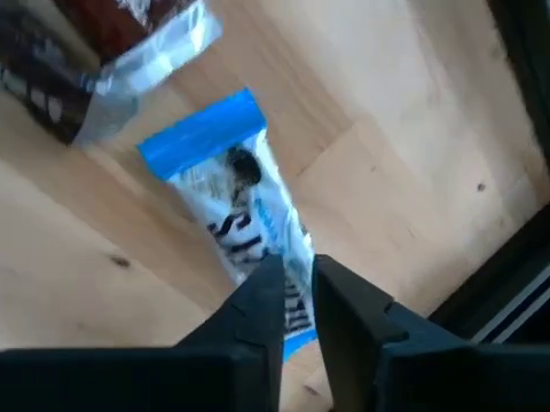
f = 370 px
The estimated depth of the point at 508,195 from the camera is 16.5 cm.
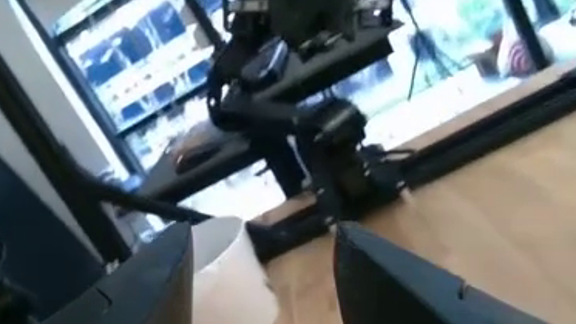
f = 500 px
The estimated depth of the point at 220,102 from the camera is 86.6 cm.
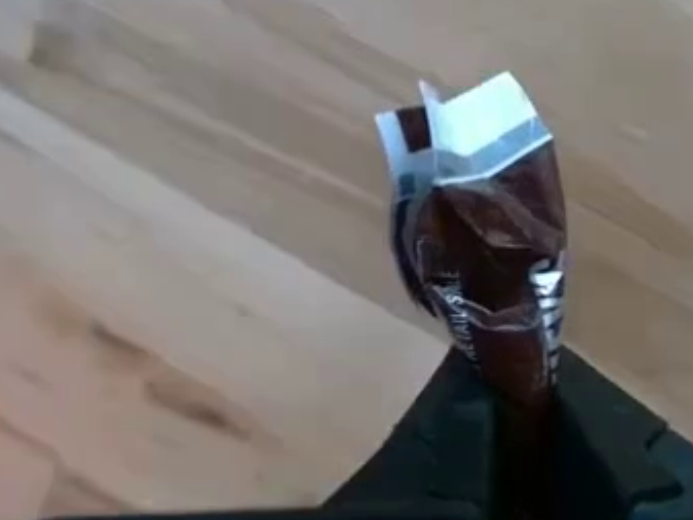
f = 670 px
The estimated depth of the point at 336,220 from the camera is 15.6 cm.
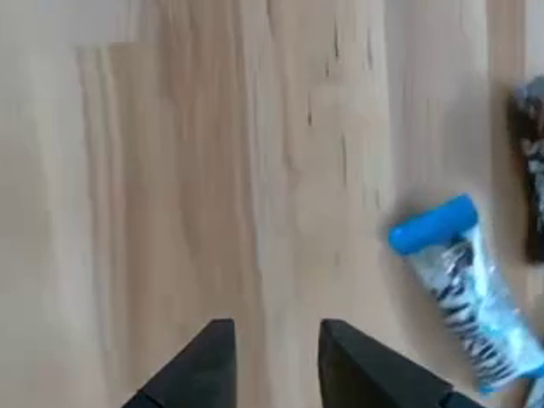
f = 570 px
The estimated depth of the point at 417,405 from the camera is 7.0 cm.
